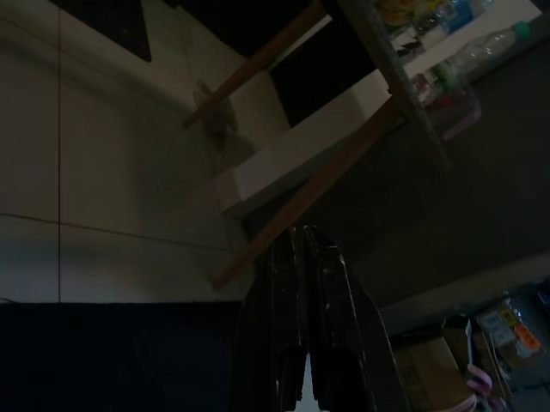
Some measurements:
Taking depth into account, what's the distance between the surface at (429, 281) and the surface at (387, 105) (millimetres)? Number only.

507

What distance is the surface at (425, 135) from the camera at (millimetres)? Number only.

616

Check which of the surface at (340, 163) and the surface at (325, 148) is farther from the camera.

surface at (325, 148)

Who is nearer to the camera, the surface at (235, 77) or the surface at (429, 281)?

surface at (429, 281)

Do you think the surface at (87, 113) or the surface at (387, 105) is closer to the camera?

surface at (387, 105)

